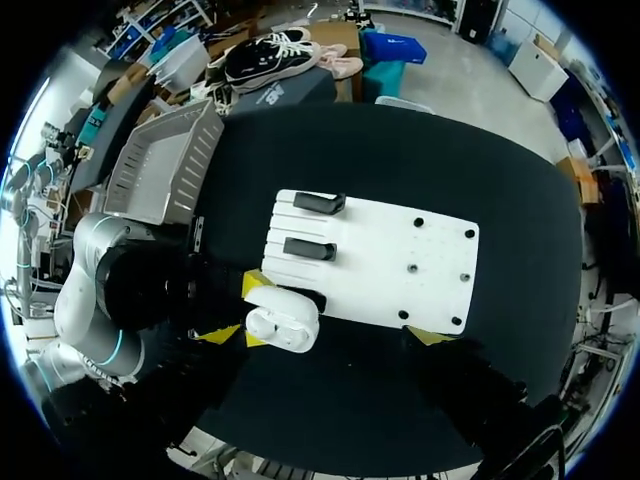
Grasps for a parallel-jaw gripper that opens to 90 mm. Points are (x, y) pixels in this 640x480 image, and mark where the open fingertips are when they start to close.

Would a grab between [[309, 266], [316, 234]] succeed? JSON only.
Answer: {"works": true}

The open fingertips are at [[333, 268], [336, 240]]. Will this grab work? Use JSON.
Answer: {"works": true}

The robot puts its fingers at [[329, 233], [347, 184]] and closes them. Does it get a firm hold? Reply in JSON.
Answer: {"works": true}

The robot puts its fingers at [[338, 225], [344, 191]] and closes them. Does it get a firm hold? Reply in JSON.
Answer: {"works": true}

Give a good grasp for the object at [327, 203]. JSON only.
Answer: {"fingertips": [[318, 221], [323, 192]]}

